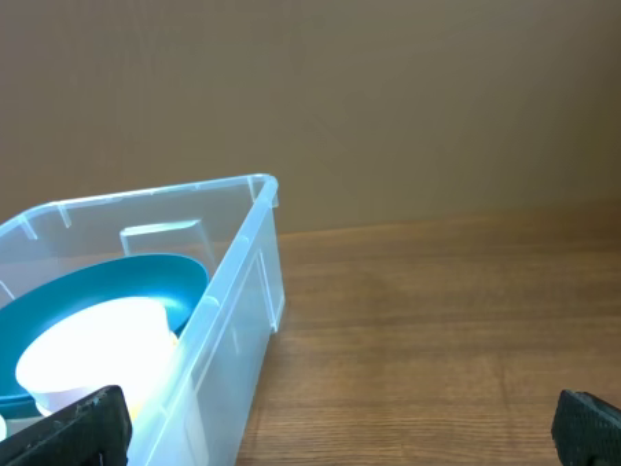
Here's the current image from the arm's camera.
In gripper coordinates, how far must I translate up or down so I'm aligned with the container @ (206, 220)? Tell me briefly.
It's 10.1 centimetres down.
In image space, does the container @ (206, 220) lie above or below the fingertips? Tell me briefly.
The container @ (206, 220) appears above the fingertips in the image.
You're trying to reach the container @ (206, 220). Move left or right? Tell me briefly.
Should be left.
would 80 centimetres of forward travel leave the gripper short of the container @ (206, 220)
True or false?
false
